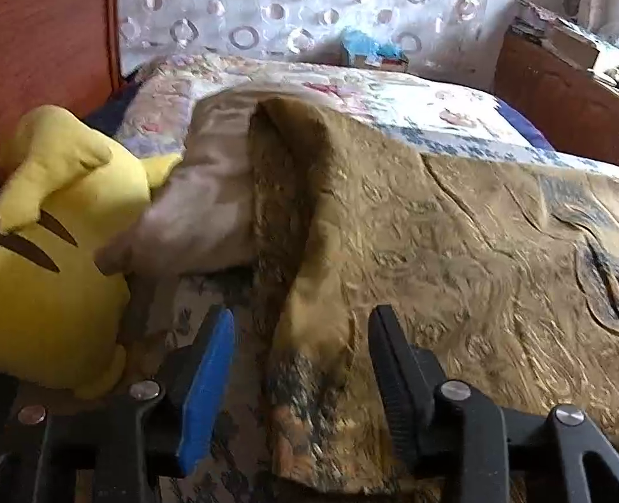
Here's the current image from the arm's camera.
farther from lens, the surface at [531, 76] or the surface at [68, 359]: surface at [531, 76]
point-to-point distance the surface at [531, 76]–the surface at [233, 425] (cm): 230.5
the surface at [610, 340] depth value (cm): 19.9
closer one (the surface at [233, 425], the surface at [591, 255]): surface at [233, 425]
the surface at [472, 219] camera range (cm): 29.2
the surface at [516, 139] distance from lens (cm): 119.5
